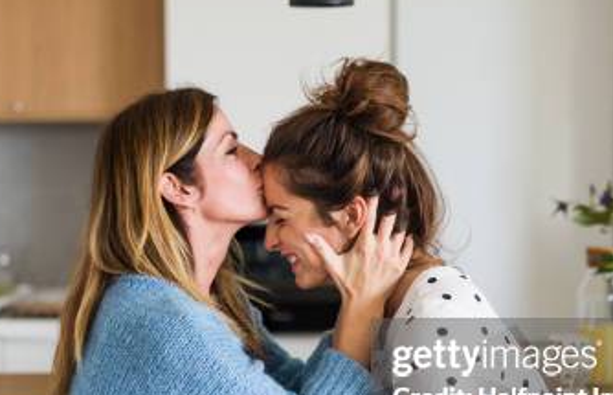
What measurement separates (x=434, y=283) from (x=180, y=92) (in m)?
0.54

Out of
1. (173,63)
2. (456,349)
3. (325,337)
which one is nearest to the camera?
(456,349)

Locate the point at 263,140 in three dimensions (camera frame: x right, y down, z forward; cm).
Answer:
(-14, -19, 421)

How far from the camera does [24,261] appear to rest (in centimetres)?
486

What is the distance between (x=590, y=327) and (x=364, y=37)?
6.22ft

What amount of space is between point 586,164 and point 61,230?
1.98 m

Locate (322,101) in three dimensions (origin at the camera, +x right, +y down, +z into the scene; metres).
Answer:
(0.02, -0.14, 1.93)

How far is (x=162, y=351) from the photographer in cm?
180

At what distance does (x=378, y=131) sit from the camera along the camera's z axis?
1.89 metres

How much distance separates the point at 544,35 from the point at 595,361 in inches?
79.2

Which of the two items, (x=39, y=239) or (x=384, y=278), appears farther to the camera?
(x=39, y=239)

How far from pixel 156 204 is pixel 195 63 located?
2.27 meters

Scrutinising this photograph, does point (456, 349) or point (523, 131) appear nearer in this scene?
point (456, 349)

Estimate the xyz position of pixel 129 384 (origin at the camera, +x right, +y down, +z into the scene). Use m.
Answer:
(-0.25, 0.27, 1.79)

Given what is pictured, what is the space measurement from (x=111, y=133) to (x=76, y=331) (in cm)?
32

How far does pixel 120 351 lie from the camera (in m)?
1.82

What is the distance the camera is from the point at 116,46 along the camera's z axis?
4396 millimetres

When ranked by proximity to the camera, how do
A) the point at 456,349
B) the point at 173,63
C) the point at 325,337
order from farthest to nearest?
the point at 173,63 → the point at 325,337 → the point at 456,349

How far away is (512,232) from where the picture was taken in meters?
4.30

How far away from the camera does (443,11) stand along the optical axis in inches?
168

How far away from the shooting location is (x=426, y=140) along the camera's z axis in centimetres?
431

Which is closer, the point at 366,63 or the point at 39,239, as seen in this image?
the point at 366,63

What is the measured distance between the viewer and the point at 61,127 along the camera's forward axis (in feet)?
16.0
